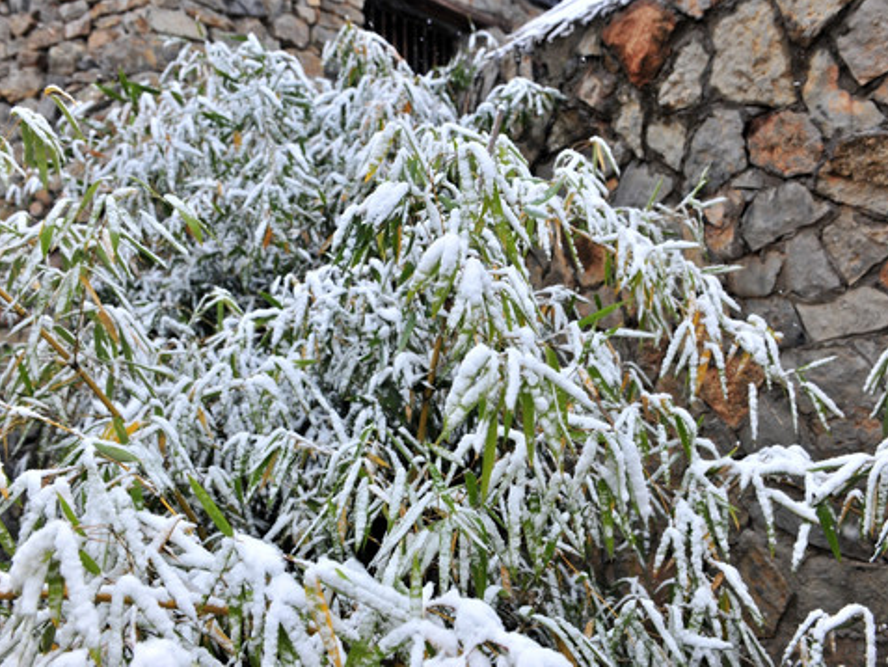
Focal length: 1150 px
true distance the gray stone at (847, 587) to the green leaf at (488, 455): 1.19 m
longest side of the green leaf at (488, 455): 0.13 m
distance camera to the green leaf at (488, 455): 1.70 m
